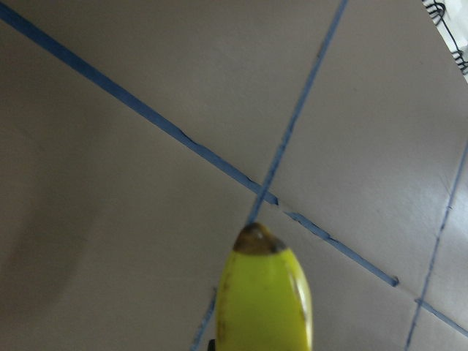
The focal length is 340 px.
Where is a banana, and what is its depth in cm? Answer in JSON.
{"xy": [264, 301], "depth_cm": 15.0}
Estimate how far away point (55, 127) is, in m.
0.25
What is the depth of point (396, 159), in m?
0.51
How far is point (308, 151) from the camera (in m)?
0.40
